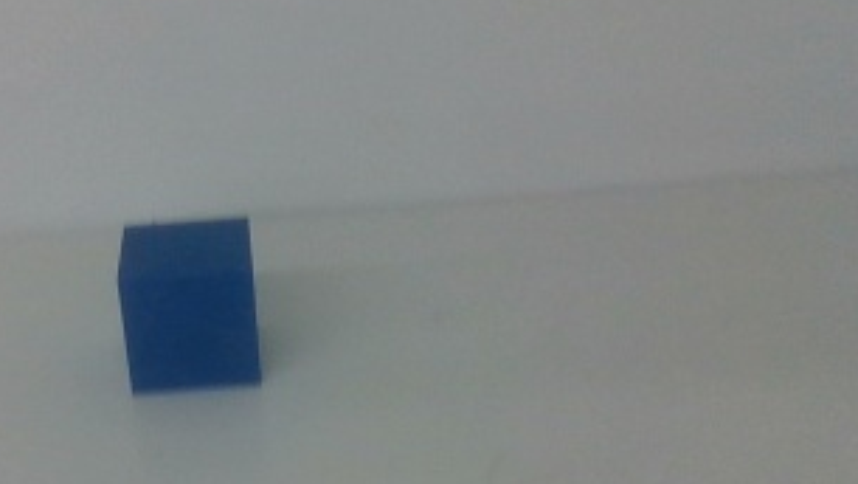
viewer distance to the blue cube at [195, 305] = 47.4 cm.
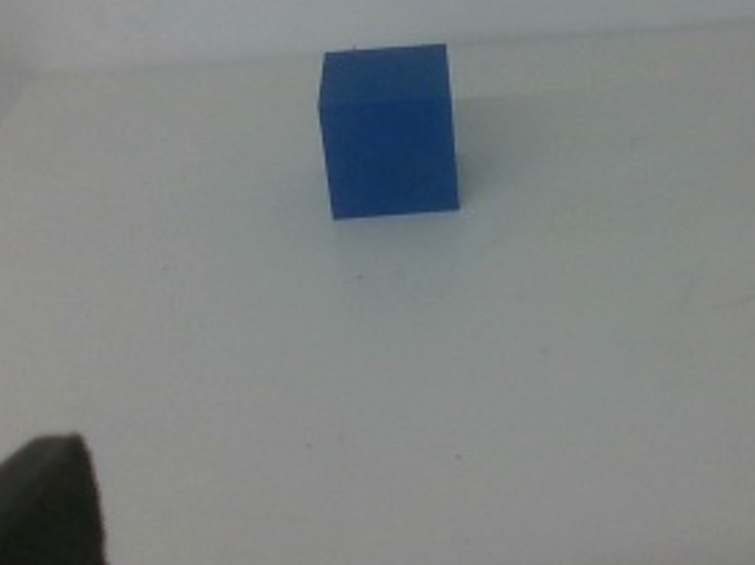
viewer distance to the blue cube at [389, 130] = 47.2 cm.
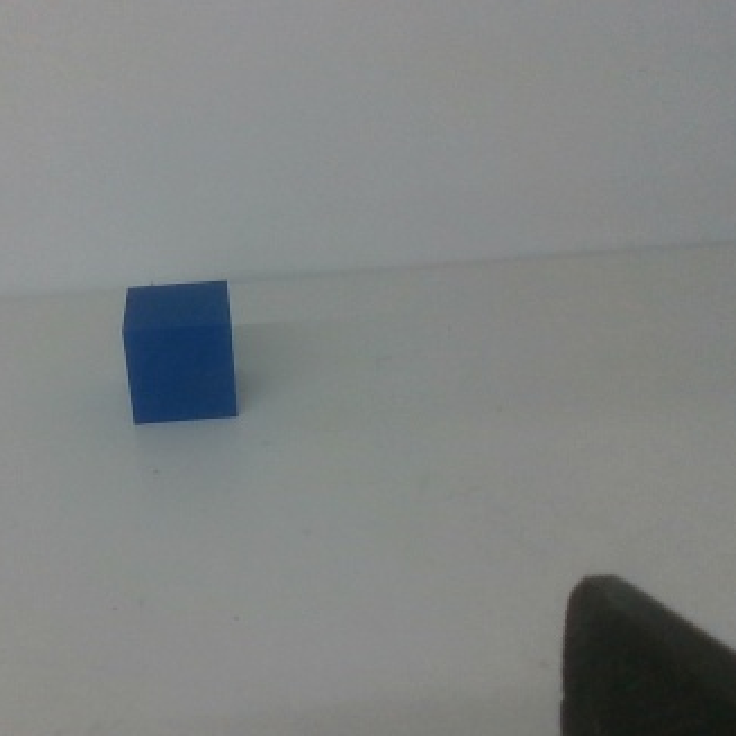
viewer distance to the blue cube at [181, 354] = 47.2 cm.
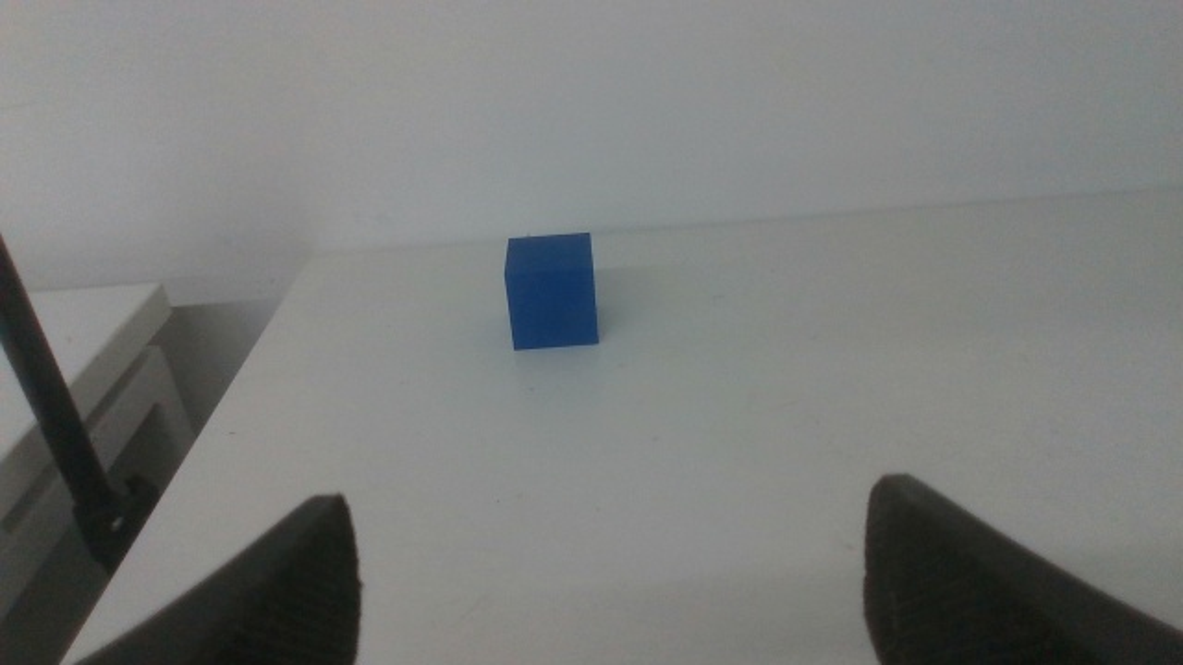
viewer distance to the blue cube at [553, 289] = 47.2 cm.
